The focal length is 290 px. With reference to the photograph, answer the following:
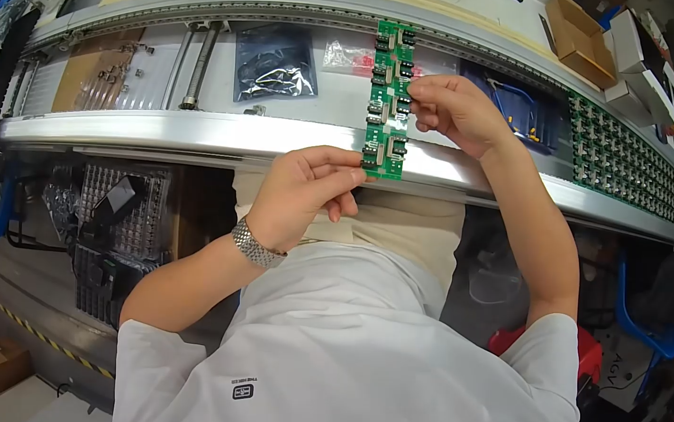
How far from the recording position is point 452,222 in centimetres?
55.0

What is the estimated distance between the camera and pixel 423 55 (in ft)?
1.456

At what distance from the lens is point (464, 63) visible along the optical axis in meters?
0.437

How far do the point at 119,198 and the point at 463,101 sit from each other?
0.626 m

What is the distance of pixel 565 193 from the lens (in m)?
0.358

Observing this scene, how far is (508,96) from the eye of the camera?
441 mm

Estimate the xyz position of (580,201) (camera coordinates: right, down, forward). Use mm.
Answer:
(408, -16, 364)

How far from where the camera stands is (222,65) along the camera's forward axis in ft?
1.394

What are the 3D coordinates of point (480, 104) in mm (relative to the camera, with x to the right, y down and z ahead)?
(150, -112, 265)

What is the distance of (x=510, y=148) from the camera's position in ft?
0.903

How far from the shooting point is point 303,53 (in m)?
0.432

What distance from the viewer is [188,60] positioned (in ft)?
1.359

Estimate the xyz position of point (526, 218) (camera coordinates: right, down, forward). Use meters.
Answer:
(0.223, 0.009, 0.292)
